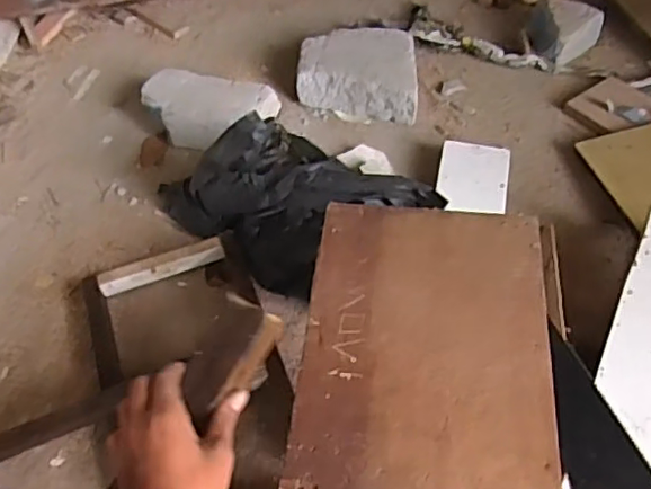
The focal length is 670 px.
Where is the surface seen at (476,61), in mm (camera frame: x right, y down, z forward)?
(276, -333, 1218)

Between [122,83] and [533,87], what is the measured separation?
73.1 cm

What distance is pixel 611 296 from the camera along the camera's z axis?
2.827 feet

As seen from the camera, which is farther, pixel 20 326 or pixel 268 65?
pixel 268 65

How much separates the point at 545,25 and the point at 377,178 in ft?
1.71

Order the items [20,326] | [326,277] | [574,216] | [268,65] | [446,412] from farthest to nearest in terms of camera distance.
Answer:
[268,65] > [574,216] > [20,326] > [326,277] > [446,412]

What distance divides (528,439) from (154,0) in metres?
1.13

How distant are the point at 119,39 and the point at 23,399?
73.8 centimetres

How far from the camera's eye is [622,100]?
112.5cm

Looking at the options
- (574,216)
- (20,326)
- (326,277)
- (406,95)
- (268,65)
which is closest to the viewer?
(326,277)

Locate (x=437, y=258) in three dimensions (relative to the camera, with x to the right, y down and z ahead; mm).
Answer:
(113, 14, 675)

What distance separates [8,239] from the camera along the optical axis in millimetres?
977

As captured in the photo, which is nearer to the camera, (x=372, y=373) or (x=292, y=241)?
(x=372, y=373)

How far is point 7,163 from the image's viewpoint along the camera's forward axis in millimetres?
1075

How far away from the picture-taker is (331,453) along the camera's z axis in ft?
1.81

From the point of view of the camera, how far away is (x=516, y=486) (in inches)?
20.85

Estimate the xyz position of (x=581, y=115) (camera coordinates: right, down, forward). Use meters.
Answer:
(0.433, -0.218, 1.130)

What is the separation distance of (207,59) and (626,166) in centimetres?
75.6

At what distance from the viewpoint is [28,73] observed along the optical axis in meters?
1.21

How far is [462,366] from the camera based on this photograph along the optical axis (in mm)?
600

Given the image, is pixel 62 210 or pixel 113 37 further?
pixel 113 37

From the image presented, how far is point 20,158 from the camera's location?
1.08 meters

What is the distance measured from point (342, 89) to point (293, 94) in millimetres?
106
